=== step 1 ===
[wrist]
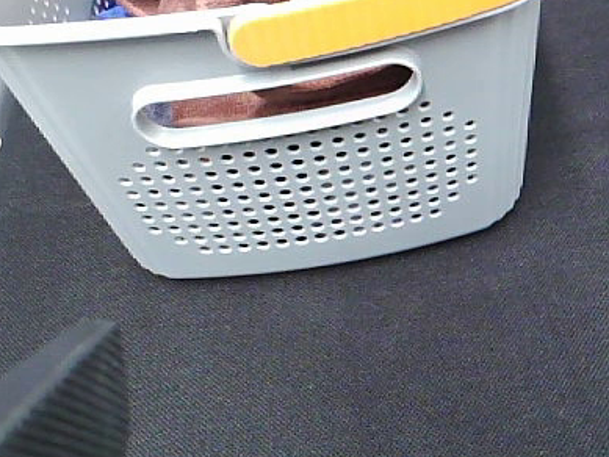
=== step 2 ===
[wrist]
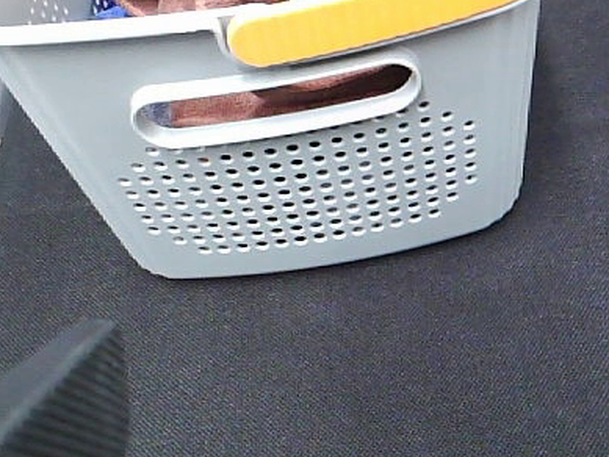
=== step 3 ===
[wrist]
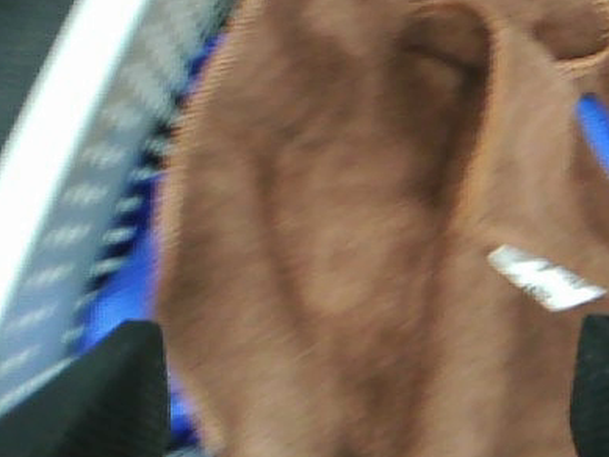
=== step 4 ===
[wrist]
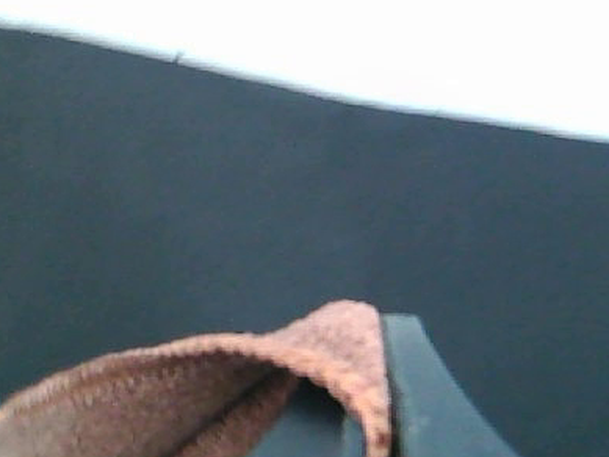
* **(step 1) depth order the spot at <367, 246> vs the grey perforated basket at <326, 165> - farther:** The spot at <367, 246>
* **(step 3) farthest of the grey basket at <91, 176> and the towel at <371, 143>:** The towel
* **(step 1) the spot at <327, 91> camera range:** 13.8 inches
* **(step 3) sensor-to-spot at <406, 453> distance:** 8.5 inches
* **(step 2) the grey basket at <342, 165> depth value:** 14.2 inches
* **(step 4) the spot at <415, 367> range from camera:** 3.9 inches
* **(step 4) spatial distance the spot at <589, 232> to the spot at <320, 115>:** 16.1 inches
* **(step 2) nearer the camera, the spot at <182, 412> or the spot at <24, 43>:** The spot at <24, 43>
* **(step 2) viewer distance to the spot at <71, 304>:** 18.1 inches
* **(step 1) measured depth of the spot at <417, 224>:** 16.1 inches
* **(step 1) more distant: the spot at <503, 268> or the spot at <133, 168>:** The spot at <503, 268>
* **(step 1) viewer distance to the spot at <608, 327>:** 15.2 inches
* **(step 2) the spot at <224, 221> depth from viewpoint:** 15.5 inches
